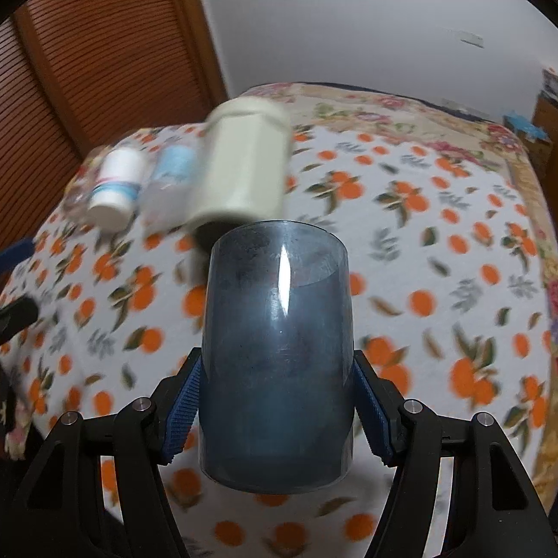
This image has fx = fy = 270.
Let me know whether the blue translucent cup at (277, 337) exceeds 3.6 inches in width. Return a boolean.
false

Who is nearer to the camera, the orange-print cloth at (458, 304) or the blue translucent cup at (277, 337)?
the blue translucent cup

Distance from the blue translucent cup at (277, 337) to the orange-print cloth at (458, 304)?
about 0.160 metres

